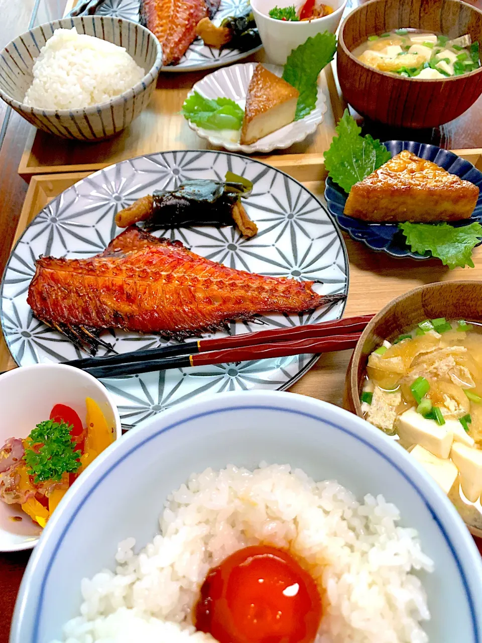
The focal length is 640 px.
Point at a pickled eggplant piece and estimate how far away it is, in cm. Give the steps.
Location: (193, 206)
Endpoints: (116, 216), (248, 195)
Apparent span = sqrt((248 - 116)**2 + (216 - 195)**2) = 134 px
Physical span ~ 9.4 cm
Distance from the camera = focal length * physical span / apparent span = 640 * 9.4 / 134 = 44.9 cm
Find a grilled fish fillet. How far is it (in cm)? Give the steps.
Location: (158, 289)
Endpoints: (29, 287), (343, 297)
Apparent span = sqrt((343 - 29)**2 + (297 - 287)**2) = 314 px
Physical span ~ 20.2 cm
Distance from the camera = focal length * physical span / apparent span = 640 * 20.2 / 314 = 41.2 cm
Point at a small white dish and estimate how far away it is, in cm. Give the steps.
Location: (238, 93)
Endpoints: (193, 87), (311, 133)
Apparent span = sqrt((311 - 193)**2 + (133 - 87)**2) = 127 px
Physical span ~ 10.0 cm
Distance from the camera = focal length * physical span / apparent span = 640 * 10.0 / 127 = 50.4 cm
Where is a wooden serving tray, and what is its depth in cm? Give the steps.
Location: (162, 132)
Endpoints: (23, 155), (342, 101)
Apparent span = sqrt((342 - 23)**2 + (155 - 101)**2) = 324 px
Physical span ~ 26.1 cm
Distance from the camera = focal length * physical span / apparent span = 640 * 26.1 / 324 = 51.6 cm
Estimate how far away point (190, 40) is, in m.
0.575
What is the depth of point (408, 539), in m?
0.258
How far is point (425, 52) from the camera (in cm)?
50.3
